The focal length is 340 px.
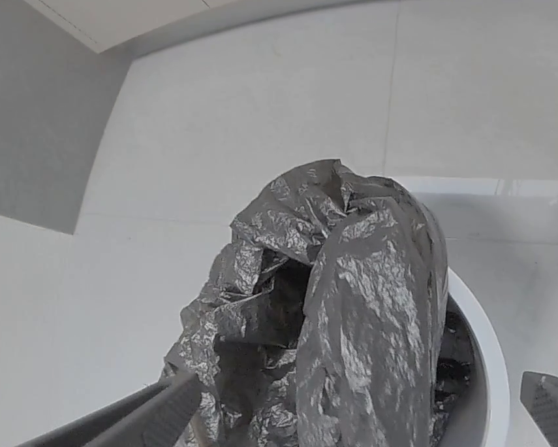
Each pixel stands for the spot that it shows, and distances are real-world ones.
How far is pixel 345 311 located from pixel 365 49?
542 mm

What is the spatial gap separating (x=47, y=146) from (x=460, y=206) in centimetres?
89.5

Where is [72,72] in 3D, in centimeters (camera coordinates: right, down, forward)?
(-54.5, -36.9, 77.5)

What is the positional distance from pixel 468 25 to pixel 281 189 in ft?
1.636

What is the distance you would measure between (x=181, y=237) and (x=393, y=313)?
1.824 feet

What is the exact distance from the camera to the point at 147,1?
0.610 metres

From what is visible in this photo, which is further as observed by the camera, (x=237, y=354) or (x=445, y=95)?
(x=445, y=95)

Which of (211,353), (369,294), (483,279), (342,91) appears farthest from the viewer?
(342,91)

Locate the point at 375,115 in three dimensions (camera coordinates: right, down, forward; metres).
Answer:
(0.147, -0.169, 0.497)

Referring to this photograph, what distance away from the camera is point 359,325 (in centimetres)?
13.1

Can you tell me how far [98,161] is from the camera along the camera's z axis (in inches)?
33.86

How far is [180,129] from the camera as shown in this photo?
0.718m

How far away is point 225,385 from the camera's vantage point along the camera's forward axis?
19.8 cm

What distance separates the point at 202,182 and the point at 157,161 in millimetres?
157

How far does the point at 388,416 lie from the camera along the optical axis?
0.114m

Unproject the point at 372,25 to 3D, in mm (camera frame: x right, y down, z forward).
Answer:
(160, -365, 543)

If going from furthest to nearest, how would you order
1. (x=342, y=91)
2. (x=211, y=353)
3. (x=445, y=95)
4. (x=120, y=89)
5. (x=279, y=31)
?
(x=120, y=89), (x=279, y=31), (x=342, y=91), (x=445, y=95), (x=211, y=353)

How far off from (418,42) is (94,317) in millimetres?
858

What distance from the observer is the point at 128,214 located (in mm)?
736

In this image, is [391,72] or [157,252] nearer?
[391,72]

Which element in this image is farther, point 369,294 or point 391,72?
point 391,72

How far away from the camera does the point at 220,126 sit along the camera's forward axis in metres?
0.658

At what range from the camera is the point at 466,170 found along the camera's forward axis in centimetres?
40.9
